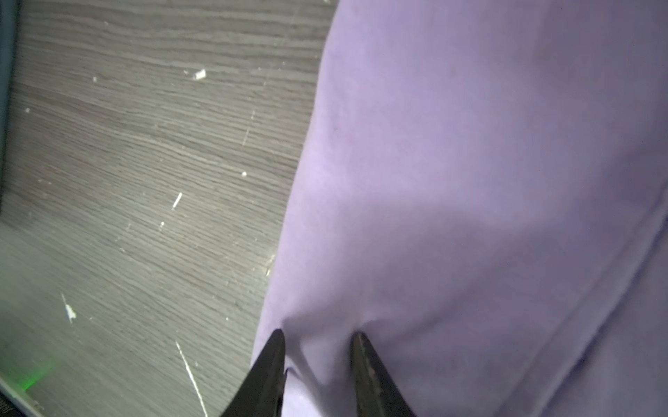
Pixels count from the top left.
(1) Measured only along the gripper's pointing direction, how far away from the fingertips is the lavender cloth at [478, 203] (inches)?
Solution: about 0.3 in
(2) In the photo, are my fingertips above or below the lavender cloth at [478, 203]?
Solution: below
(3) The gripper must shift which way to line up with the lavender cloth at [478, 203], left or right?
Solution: right
